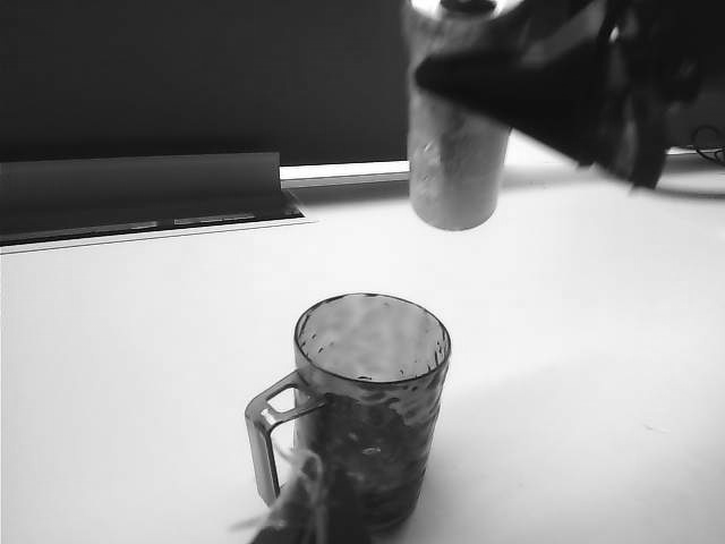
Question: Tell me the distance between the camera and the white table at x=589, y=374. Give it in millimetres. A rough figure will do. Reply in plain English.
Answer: Relative to the camera, the white table at x=589, y=374 sits at a depth of 394 mm.

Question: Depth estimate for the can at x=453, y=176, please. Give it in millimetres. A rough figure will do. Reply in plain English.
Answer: From the viewpoint of this photo, the can at x=453, y=176 is 279 mm away.

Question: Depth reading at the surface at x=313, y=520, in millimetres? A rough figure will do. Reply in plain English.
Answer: As far as I can tell, the surface at x=313, y=520 is 89 mm from the camera.

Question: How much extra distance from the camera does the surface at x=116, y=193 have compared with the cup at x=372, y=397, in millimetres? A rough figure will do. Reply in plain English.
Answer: Compared with the cup at x=372, y=397, the surface at x=116, y=193 is farther from the lens by 371 mm.

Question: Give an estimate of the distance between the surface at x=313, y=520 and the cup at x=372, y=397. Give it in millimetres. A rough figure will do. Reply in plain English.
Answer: Between the surface at x=313, y=520 and the cup at x=372, y=397, the distance is 130 mm.

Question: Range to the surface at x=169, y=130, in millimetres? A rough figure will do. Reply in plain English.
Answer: Seen from the camera, the surface at x=169, y=130 lies at a depth of 614 mm.

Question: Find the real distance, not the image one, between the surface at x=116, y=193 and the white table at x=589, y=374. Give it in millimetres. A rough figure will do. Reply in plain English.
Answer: The distance of the surface at x=116, y=193 from the white table at x=589, y=374 is about 525 mm.

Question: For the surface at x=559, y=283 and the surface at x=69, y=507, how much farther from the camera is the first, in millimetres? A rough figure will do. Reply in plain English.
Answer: The offset in depth of the surface at x=559, y=283 relative to the surface at x=69, y=507 is 270 mm.

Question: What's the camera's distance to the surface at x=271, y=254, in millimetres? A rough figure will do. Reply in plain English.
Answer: The estimated depth of the surface at x=271, y=254 from the camera is 525 mm.

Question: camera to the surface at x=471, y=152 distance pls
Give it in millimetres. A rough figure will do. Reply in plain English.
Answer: The camera sees the surface at x=471, y=152 at a depth of 266 mm.

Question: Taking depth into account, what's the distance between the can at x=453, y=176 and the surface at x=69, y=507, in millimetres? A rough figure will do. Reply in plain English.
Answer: The distance of the can at x=453, y=176 from the surface at x=69, y=507 is about 259 mm.

